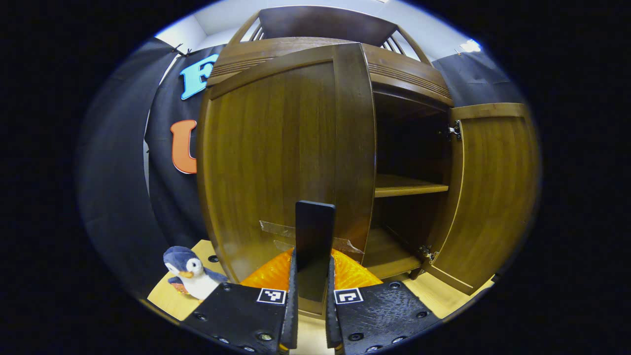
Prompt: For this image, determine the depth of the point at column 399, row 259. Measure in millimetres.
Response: about 377mm

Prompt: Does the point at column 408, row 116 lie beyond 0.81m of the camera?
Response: nope

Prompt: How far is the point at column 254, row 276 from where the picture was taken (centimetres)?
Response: about 8.5cm

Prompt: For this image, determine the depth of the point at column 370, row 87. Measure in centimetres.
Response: about 11.5cm

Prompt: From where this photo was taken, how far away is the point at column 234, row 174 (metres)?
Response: about 0.194m

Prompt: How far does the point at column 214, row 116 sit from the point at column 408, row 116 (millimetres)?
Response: about 494mm

